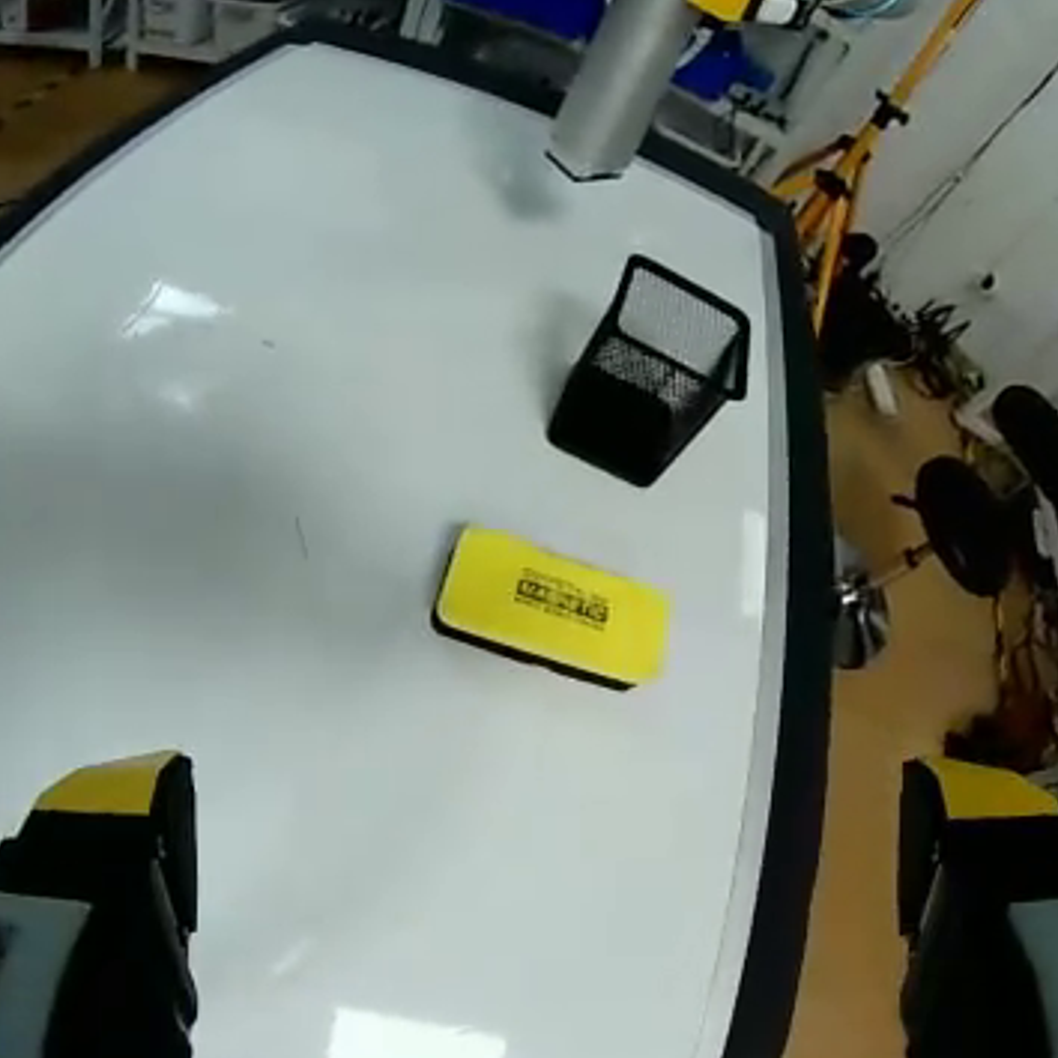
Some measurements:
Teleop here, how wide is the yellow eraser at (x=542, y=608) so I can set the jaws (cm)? Approx. 5.1 centimetres.
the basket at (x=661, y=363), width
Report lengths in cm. Approx. 7.3 centimetres.
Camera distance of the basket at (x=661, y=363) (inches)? Approx. 11.6 inches.
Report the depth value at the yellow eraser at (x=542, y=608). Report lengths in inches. Approx. 11.3 inches.
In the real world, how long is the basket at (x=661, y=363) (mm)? Approx. 120 millimetres.
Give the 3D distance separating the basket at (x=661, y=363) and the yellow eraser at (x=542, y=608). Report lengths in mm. Approx. 129 millimetres.
